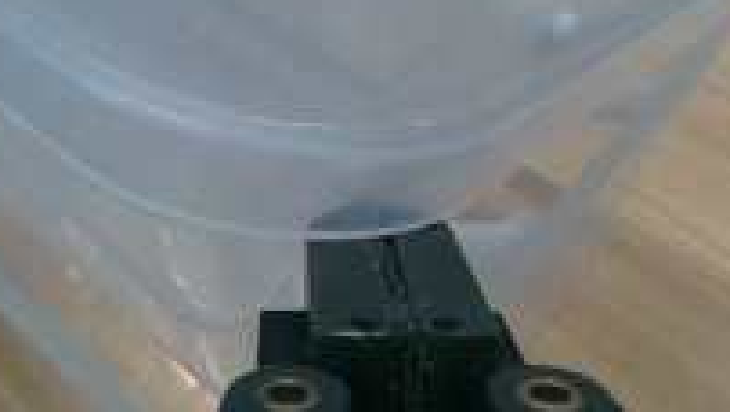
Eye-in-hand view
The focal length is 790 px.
In this picture, how far from the camera is pixel 41,399 in millimeters? Answer in JSON.
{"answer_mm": 240}
Camera-to-pixel 673,200 range in millimeters? Answer in JSON.
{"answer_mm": 298}
Identify whichever of pixel 677,164 and pixel 507,384 lies farther from the camera. Answer in JSON.
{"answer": "pixel 677,164"}
Does pixel 5,392 appear closer to the camera than pixel 659,160 in this picture? Answer in JSON.
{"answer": true}
What depth does the camera see pixel 652,247 at in millimeters? Answer in JSON.
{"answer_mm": 284}
